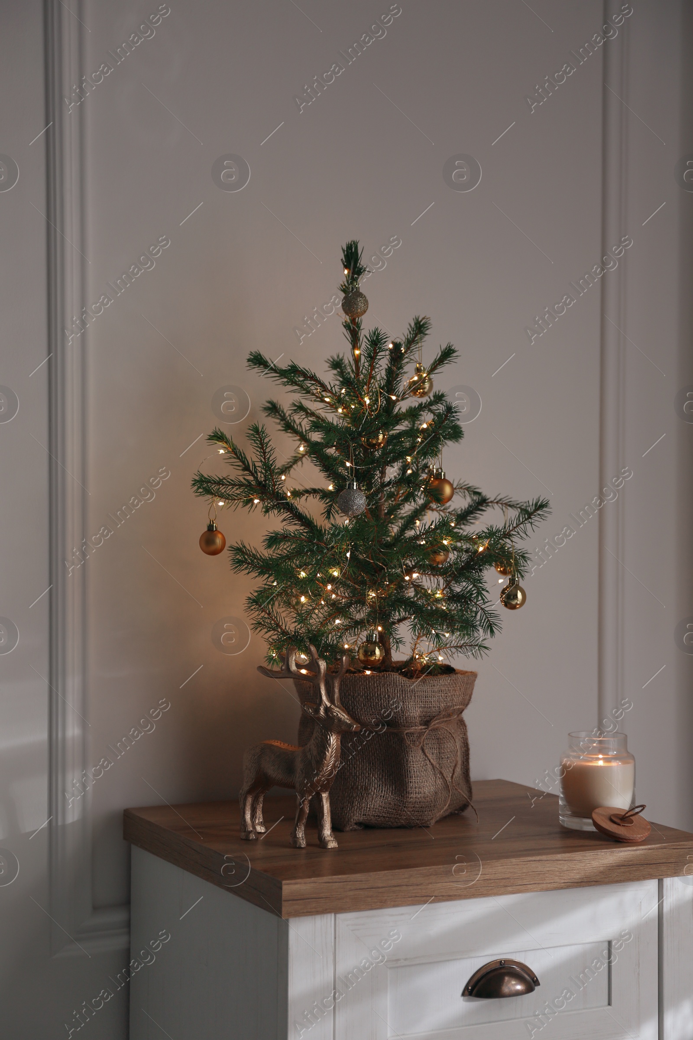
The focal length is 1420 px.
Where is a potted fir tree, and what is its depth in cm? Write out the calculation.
Pixel: (375, 557)
Edge pixels: (346, 245), (417, 824)
Apparent size = sqrt((417 - 346)**2 + (824 - 245)**2) = 583 px
Real size ~ 72.0 cm
Depth = focal length * real size / apparent size = 1420 * 72.0 / 583 = 175.4 cm
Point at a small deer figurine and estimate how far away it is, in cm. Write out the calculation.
Pixel: (299, 760)
Edge pixels: (256, 837), (324, 663)
Apparent size = sqrt((324 - 256)**2 + (837 - 663)**2) = 187 px
Real size ~ 21.4 cm
Depth = focal length * real size / apparent size = 1420 * 21.4 / 187 = 162.5 cm
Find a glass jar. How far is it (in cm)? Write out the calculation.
Pixel: (594, 777)
Edge pixels: (574, 830), (612, 733)
Apparent size = sqrt((612 - 574)**2 + (830 - 733)**2) = 104 px
Real size ~ 12.6 cm
Depth = focal length * real size / apparent size = 1420 * 12.6 / 104 = 172.0 cm
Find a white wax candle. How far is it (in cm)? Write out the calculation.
Pixel: (597, 784)
Edge pixels: (563, 788), (634, 781)
Apparent size = sqrt((634 - 563)**2 + (788 - 781)**2) = 71 px
Real size ~ 8.6 cm
Depth = focal length * real size / apparent size = 1420 * 8.6 / 71 = 172.0 cm
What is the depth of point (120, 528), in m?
1.888
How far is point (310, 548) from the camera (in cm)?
170.1
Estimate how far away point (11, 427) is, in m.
1.838
